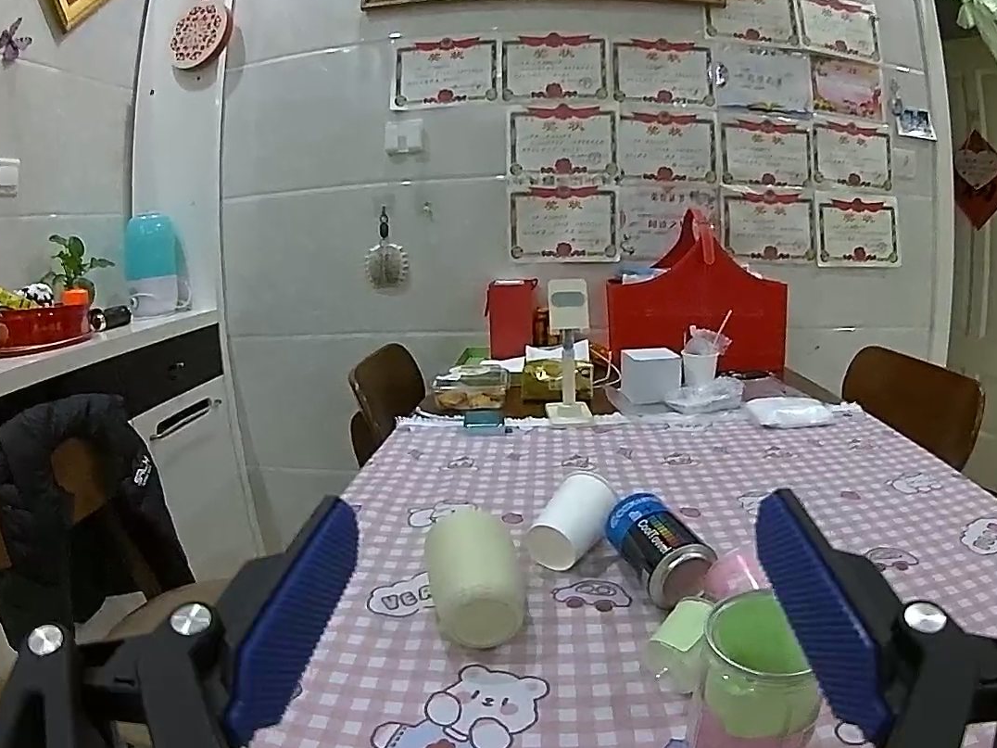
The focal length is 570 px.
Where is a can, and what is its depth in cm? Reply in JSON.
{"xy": [670, 557], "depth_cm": 43.2}
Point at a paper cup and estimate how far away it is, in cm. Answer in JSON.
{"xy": [573, 523], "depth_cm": 51.3}
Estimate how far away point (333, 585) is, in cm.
9.8
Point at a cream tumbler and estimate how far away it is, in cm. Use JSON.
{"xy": [474, 574], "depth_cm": 39.9}
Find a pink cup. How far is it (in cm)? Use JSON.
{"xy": [732, 574], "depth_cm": 40.9}
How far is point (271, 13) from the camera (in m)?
1.29
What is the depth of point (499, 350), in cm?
131.2
